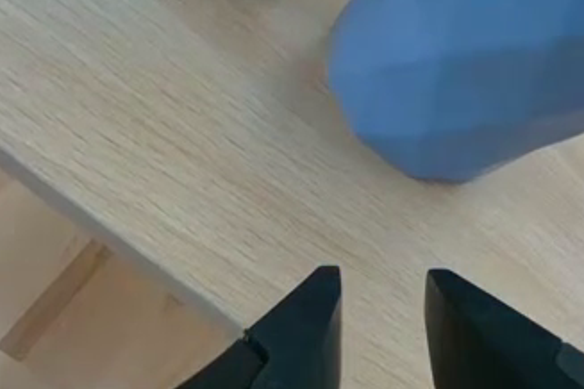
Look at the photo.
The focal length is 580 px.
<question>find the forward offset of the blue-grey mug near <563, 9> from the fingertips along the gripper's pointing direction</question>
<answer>2.0 centimeters</answer>
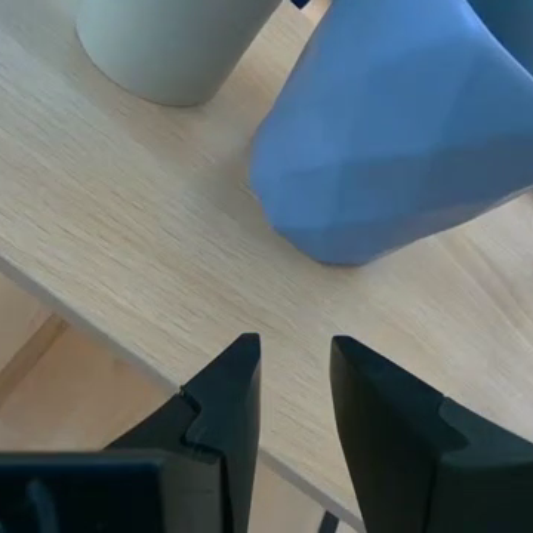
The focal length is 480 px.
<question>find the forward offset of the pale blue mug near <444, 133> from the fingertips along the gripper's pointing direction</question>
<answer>2.0 centimeters</answer>
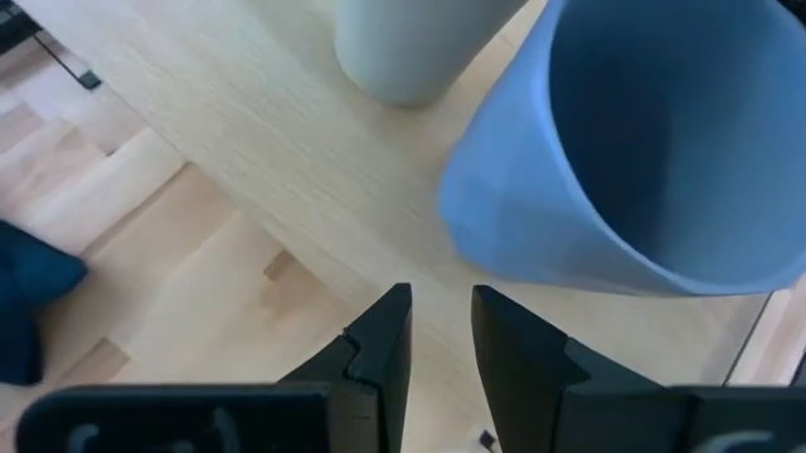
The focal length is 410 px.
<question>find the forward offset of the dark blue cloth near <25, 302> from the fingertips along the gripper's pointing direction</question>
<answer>11.3 centimeters</answer>
